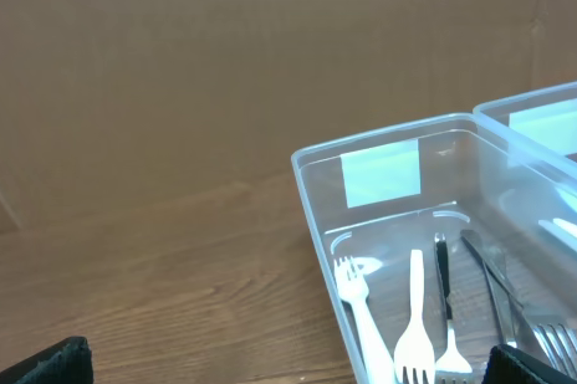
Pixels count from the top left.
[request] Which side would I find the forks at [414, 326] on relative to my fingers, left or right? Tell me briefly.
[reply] Right, that's it.
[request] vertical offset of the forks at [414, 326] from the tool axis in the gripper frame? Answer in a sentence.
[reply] It's 13.5 centimeters down in the gripper's frame.
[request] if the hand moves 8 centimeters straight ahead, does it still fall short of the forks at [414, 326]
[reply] Yes
